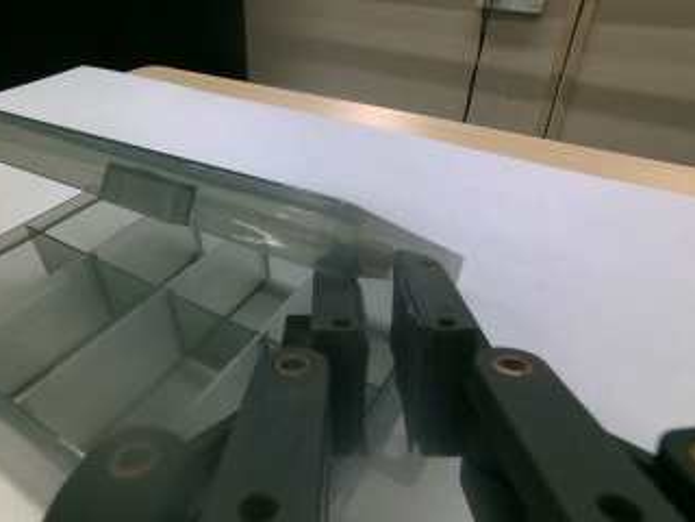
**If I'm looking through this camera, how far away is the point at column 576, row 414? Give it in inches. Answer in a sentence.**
The distance from the camera to the point at column 576, row 414 is 2.4 in.

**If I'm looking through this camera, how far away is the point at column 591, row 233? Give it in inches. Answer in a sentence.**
The distance from the camera to the point at column 591, row 233 is 11.7 in.

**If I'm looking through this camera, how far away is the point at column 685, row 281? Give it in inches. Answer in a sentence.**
The distance from the camera to the point at column 685, row 281 is 10.3 in.

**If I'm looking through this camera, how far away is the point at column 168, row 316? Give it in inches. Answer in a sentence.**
The distance from the camera to the point at column 168, row 316 is 7.4 in.

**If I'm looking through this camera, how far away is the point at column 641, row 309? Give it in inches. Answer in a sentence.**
The distance from the camera to the point at column 641, row 309 is 9.6 in.

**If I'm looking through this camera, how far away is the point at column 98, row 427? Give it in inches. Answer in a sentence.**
The distance from the camera to the point at column 98, row 427 is 6.8 in.

